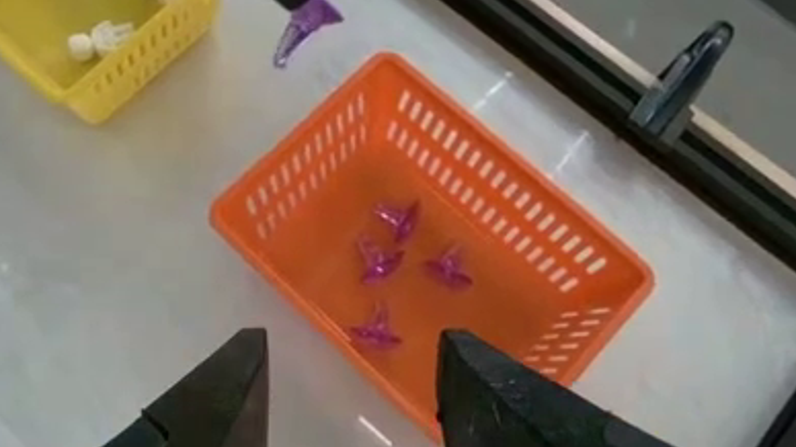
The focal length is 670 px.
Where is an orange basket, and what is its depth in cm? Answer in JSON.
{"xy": [476, 259], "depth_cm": 32.5}
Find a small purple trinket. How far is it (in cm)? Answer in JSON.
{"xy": [308, 29], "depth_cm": 19.2}
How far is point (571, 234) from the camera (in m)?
0.29
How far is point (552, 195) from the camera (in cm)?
27.9
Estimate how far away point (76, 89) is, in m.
0.29
